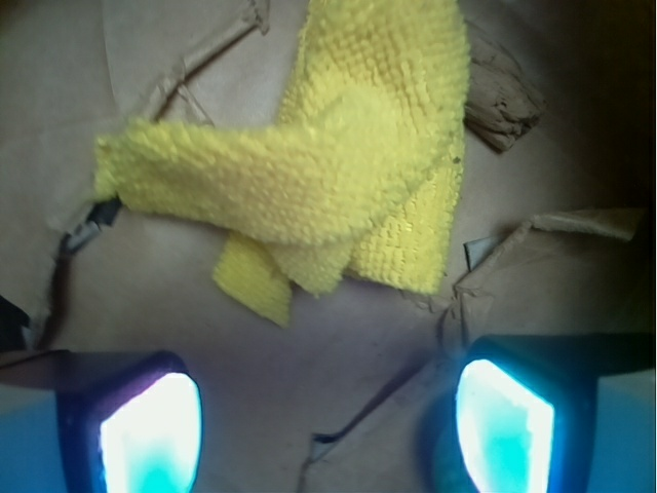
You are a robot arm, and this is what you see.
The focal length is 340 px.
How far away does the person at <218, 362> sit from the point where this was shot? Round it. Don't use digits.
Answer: Person not visible
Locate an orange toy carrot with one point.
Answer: Not in frame
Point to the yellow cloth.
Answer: <330, 175>
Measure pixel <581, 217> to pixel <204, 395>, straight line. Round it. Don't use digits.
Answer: Twelve centimetres
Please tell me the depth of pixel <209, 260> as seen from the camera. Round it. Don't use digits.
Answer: Ten centimetres
